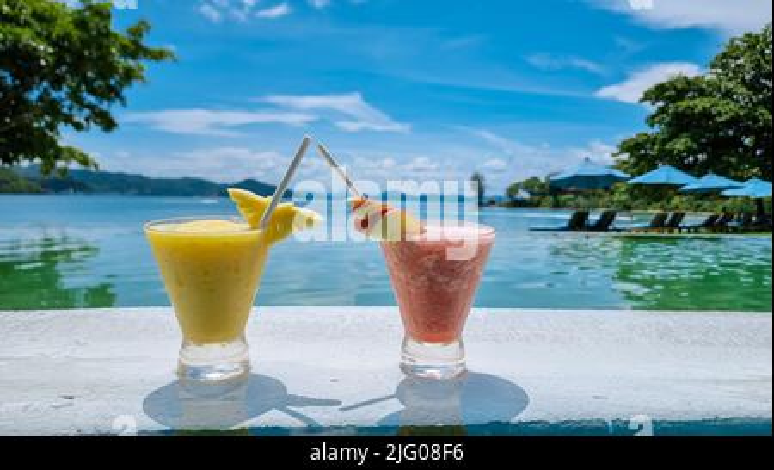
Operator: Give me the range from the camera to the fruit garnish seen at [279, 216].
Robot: 82.0 centimeters
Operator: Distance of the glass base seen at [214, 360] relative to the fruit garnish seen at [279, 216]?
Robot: 13.2 centimeters
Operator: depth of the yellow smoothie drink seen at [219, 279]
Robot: 81.0 centimeters
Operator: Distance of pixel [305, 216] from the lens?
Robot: 82.0 centimeters
